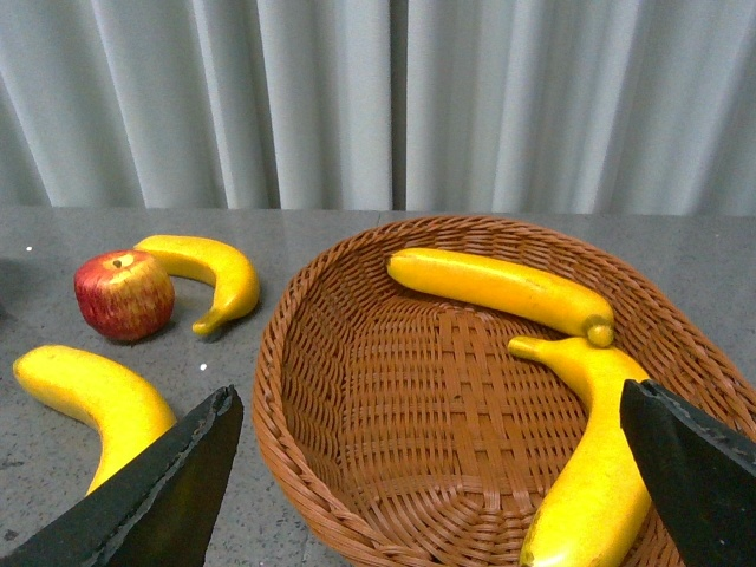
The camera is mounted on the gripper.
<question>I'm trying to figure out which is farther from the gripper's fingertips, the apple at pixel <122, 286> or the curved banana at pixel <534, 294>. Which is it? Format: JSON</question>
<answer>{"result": "apple"}</answer>
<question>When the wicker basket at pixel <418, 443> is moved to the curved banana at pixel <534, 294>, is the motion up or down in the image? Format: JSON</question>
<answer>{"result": "up"}</answer>
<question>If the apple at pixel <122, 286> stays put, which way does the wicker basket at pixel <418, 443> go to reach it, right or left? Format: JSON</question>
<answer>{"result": "left"}</answer>
